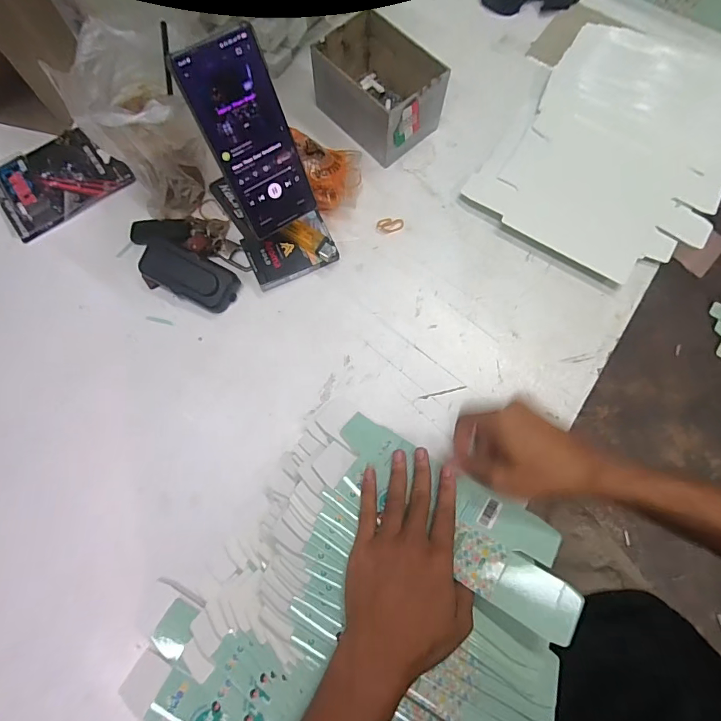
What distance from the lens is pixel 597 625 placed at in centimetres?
43.1

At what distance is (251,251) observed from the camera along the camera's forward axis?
476 millimetres

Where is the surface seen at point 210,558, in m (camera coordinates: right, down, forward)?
(-0.142, 0.187, 0.403)

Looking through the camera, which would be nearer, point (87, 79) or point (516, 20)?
point (87, 79)

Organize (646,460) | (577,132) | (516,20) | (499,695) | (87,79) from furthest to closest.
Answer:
(646,460), (516,20), (577,132), (87,79), (499,695)

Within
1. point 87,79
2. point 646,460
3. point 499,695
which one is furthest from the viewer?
point 646,460

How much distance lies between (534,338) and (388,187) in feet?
0.833

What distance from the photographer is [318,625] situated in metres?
0.354

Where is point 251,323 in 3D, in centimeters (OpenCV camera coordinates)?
(-12.3, -4.1, 47.8)

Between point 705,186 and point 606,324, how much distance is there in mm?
229

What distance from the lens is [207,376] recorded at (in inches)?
18.23

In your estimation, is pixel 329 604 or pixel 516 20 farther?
pixel 516 20

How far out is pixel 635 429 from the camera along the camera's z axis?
3.699 feet

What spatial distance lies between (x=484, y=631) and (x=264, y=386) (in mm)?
303

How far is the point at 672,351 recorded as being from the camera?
116.8cm

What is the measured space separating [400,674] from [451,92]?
0.655 metres

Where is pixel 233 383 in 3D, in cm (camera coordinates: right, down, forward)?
(-13.8, 2.5, 46.1)

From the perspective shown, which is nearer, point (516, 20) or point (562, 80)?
point (562, 80)

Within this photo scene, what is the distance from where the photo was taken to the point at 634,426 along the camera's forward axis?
1131mm

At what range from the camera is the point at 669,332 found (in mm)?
1176

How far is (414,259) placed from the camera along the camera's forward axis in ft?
1.641

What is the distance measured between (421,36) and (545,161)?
27.3 centimetres

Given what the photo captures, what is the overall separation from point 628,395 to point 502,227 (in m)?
0.889
